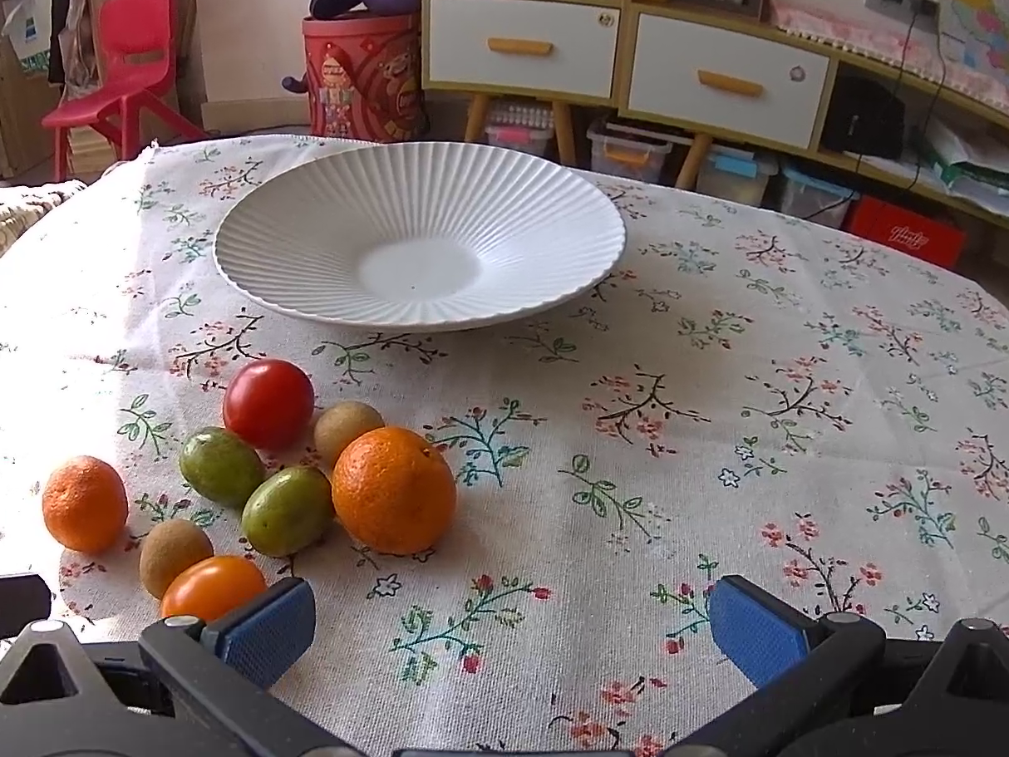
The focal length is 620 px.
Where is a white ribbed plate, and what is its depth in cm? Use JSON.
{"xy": [403, 234], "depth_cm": 34.8}
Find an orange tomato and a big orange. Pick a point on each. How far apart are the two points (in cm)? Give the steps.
Orange tomato: at (214, 587), depth ≈ 16.4 cm
Big orange: at (394, 489), depth ≈ 19.0 cm
Gap across the image ≈ 5.8 cm
Depth gap = 19.0 - 16.4 = 2.6 cm
Total distance = sqrt(gap across the image^2 + depth gap^2) = sqrt(5.8^2 + 2.6^2) = 6.4 cm
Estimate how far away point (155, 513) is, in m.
0.212
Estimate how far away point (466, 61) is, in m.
1.039
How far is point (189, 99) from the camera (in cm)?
146.0
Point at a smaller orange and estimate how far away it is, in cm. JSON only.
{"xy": [85, 504], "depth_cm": 18.1}
